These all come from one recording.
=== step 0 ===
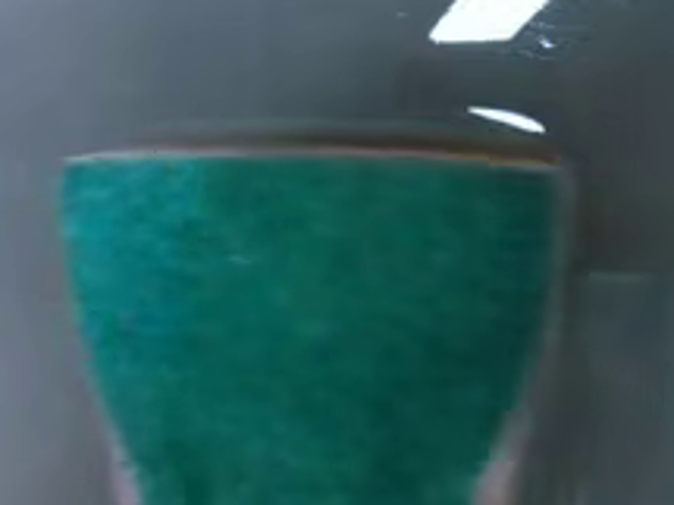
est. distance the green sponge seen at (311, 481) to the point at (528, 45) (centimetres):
6.2
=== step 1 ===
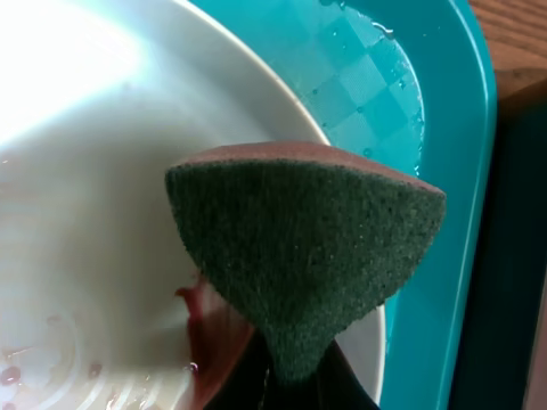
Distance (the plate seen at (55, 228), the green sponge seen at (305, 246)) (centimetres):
7.1
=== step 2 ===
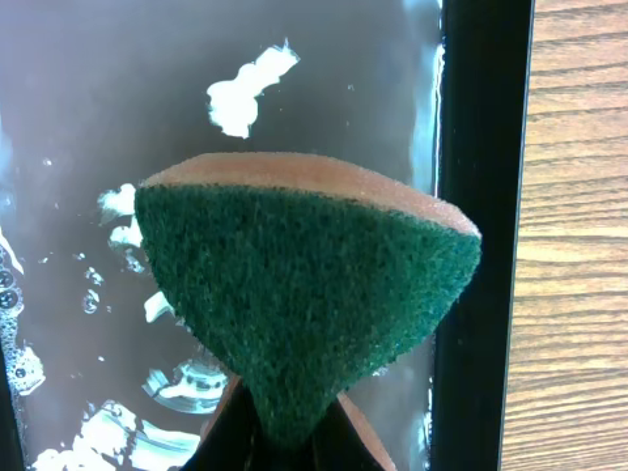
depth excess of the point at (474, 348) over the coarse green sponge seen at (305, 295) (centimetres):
10.5
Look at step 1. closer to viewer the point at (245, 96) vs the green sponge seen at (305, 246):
green sponge seen at (305, 246)
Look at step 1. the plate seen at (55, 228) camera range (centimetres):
10.0
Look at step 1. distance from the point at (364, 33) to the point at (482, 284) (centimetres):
8.1
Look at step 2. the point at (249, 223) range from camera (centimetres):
6.4
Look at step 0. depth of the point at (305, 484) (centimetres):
11.0
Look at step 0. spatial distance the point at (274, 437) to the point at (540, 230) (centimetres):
3.7
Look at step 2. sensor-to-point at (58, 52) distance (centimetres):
13.7
